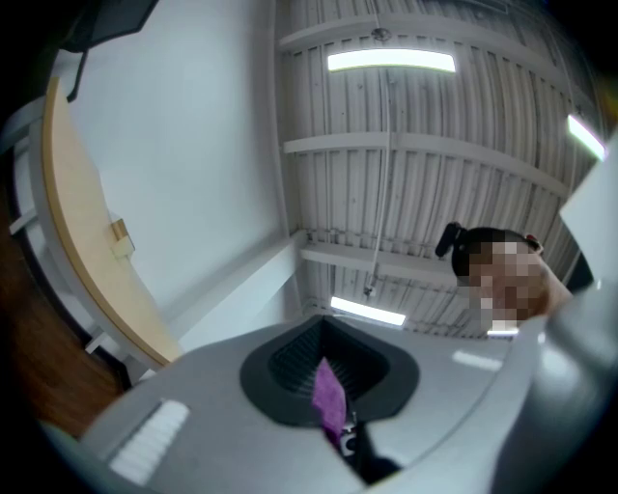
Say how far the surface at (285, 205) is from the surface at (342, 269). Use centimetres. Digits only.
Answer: 141.0
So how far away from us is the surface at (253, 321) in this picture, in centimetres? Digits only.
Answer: 176.2
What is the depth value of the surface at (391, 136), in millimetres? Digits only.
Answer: 1140
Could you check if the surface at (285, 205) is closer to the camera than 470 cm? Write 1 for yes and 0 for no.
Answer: 1
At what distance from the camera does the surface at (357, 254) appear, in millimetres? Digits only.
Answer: 2002
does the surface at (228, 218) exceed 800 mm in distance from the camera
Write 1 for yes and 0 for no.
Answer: 1
